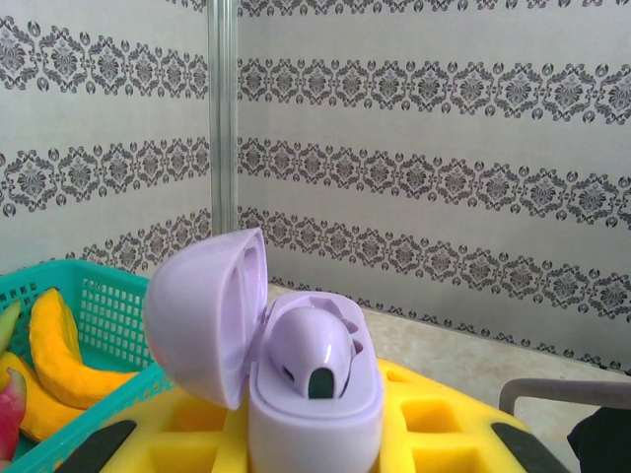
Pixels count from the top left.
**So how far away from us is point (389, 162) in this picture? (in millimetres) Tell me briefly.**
In this image, the depth of point (389, 162) is roughly 623mm.

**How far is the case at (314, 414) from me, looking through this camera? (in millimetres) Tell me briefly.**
The case at (314, 414) sits 51mm from the camera.

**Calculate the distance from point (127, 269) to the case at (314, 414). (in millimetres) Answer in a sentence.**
The 3D distance between point (127, 269) and the case at (314, 414) comes to 614mm.

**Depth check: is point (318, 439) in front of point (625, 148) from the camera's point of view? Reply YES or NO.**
YES.

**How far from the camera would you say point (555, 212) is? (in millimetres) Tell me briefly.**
The depth at point (555, 212) is 545mm.

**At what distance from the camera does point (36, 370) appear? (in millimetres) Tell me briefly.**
Point (36, 370) is at a depth of 351mm.

